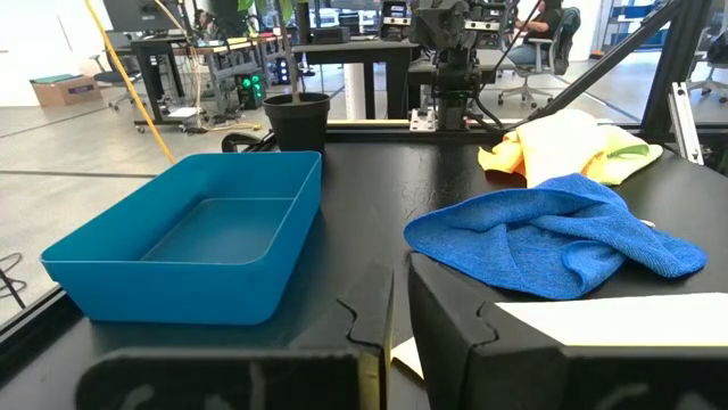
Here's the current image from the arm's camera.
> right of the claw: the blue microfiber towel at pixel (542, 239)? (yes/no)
yes
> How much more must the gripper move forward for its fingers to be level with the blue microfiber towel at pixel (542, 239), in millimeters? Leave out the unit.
253
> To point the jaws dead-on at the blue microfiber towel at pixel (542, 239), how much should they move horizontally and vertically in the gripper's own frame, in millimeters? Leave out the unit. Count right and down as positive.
171, 105
